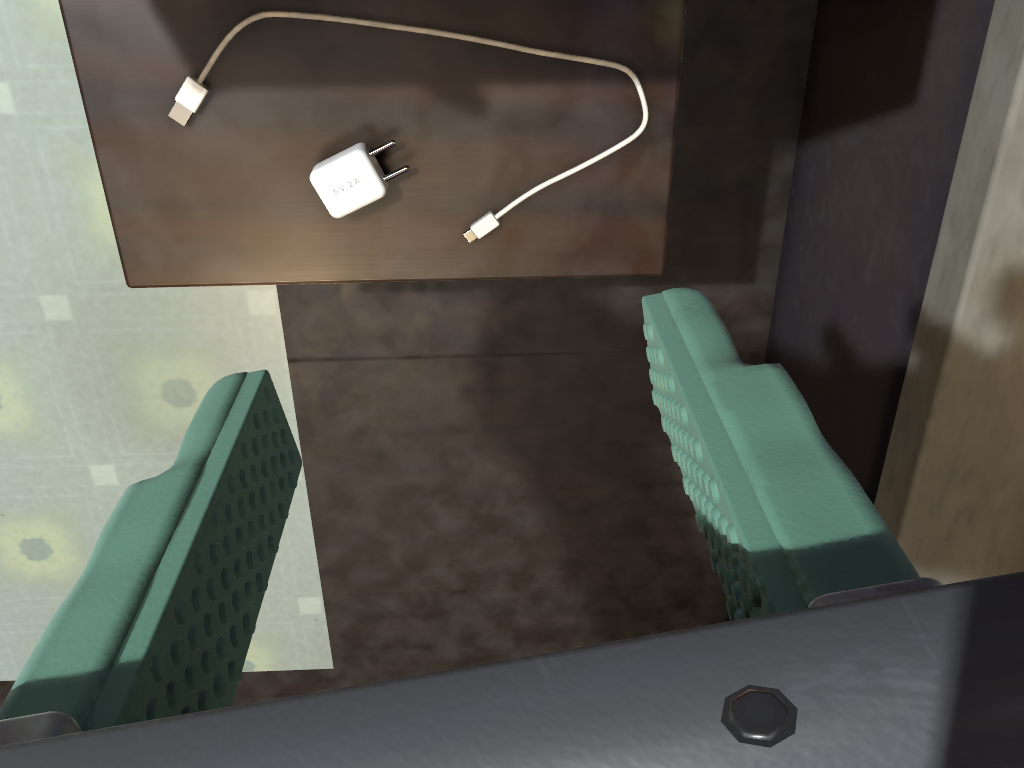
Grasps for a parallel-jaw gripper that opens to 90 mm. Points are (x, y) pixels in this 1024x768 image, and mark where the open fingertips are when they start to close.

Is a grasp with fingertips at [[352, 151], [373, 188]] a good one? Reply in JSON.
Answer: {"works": false, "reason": "too_narrow"}

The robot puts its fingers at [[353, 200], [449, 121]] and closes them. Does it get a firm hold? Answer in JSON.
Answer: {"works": false, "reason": "finger_hits_object"}

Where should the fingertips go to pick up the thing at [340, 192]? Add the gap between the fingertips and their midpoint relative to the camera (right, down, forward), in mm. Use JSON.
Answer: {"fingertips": [[340, 132], [384, 206]], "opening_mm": 57, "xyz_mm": [-101, -145, 604]}

